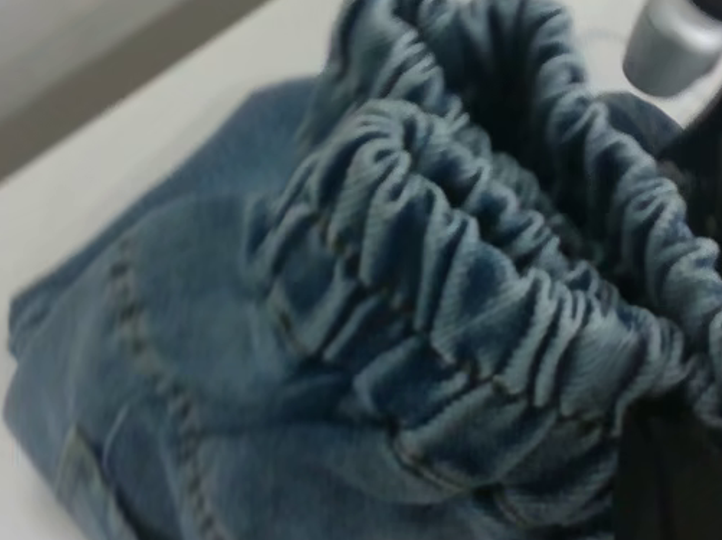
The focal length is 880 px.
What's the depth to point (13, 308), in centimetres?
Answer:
~32.0 centimetres.
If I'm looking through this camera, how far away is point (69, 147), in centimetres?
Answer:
~35.5 centimetres.
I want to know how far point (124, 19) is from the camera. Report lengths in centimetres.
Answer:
~45.5 centimetres.
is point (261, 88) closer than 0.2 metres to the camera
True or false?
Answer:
False.
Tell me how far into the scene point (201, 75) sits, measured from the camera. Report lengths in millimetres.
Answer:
~382 millimetres.
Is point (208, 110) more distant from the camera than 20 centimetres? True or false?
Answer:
True.
